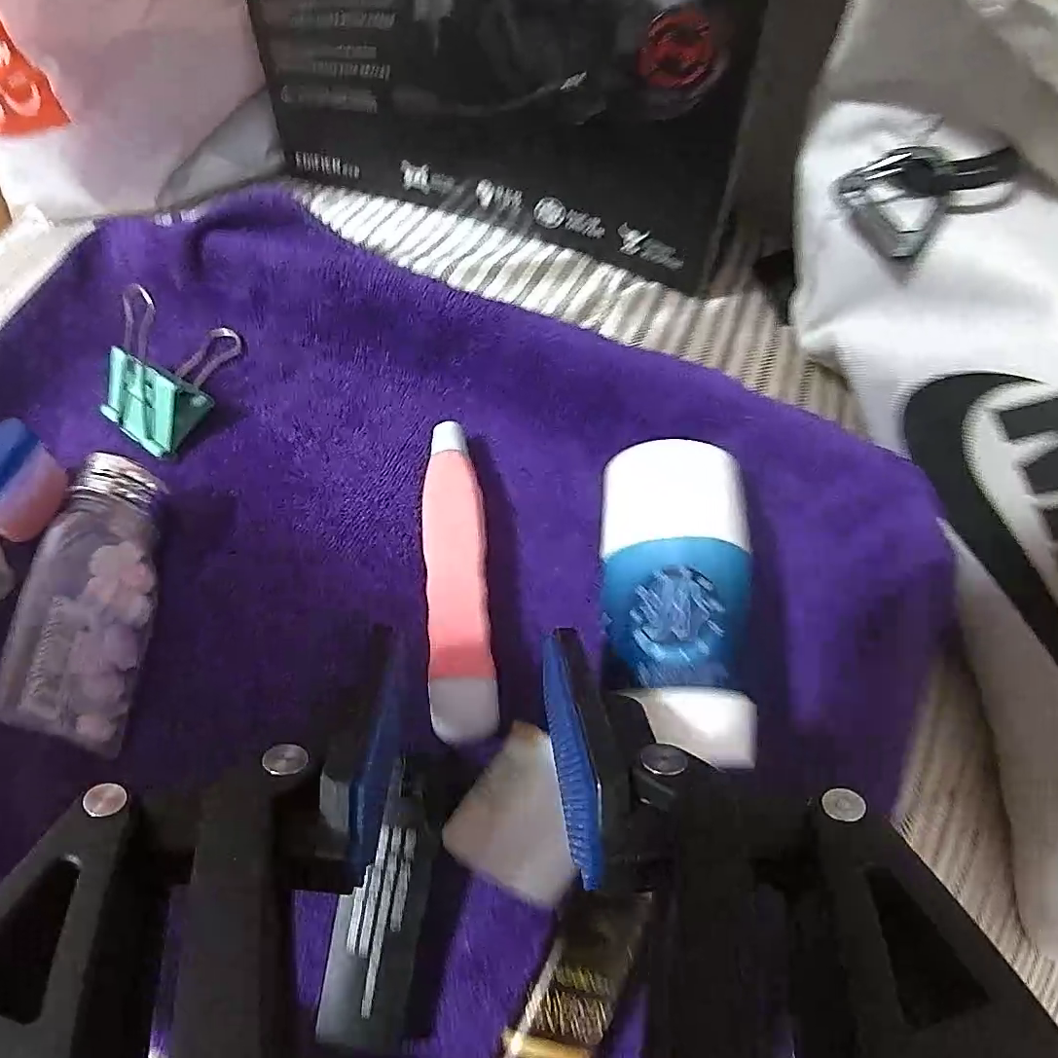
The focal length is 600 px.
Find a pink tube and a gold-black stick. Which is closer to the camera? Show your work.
Pink tube: at (457, 572), depth ≈ 14.7 cm
Gold-black stick: at (569, 991), depth ≈ 9.8 cm
Comparison: 9.8 < 14.7
Closer to the camera: gold-black stick
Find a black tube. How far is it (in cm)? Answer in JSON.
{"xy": [375, 923], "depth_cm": 10.7}
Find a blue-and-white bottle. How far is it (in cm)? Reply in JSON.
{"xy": [676, 572], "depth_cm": 12.1}
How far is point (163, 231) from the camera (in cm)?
19.4
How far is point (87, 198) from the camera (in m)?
0.241
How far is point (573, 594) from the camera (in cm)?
15.3
